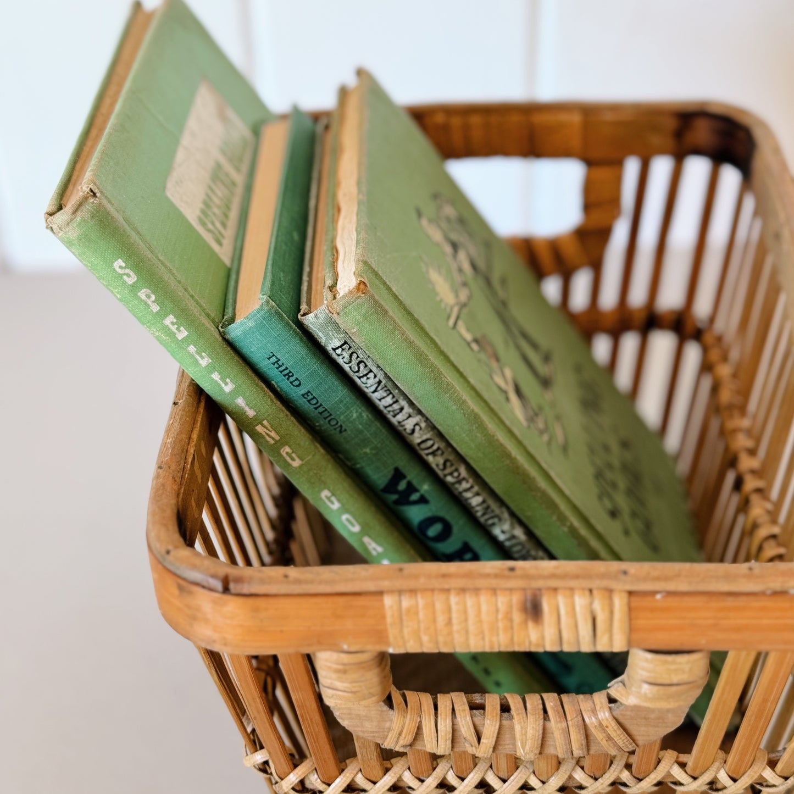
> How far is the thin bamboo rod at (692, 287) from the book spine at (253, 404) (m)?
0.285
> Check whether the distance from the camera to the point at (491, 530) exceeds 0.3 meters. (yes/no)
Yes
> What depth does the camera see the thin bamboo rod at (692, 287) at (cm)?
59.5
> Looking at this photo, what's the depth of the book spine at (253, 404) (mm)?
372
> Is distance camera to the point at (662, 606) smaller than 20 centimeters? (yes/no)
No
